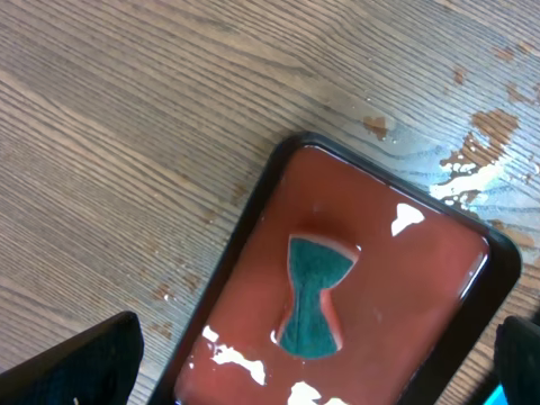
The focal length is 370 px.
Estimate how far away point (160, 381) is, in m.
0.298
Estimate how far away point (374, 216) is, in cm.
28.4
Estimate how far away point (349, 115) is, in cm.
28.0
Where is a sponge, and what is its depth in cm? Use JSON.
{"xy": [322, 259], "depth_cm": 26.3}
